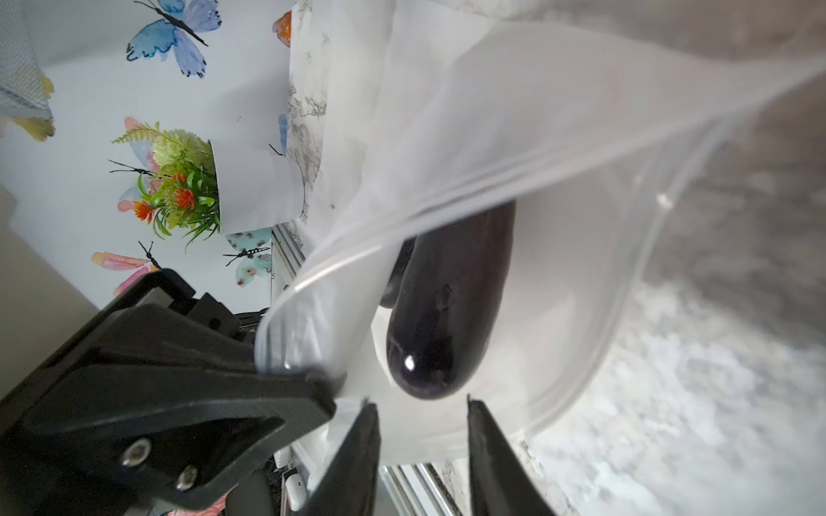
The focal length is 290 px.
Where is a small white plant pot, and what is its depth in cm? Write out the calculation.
Location: (259, 178)
Opposite edges: (218, 187), (301, 177)
Span in the image = √((301 − 218)² + (187 − 177)²) = 84 px
Real span ≈ 11.3 cm
Distance = focal length × real span / span in the image = 290 × 11.3 / 84 = 39.0 cm
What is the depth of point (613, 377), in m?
0.14
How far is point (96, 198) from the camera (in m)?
0.45
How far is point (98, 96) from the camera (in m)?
0.40
